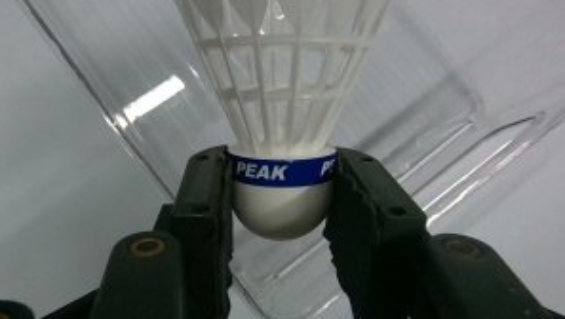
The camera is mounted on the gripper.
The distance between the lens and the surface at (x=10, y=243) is 6.9 inches.
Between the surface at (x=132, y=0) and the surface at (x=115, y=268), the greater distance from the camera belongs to the surface at (x=132, y=0).
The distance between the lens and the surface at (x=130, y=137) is 7.5 inches.
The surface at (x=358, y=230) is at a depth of 3.3 inches.
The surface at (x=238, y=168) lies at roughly 3.8 inches from the camera.
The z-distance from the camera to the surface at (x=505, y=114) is 8.8 inches.
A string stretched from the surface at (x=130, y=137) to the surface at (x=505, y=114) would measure 7.4 inches.
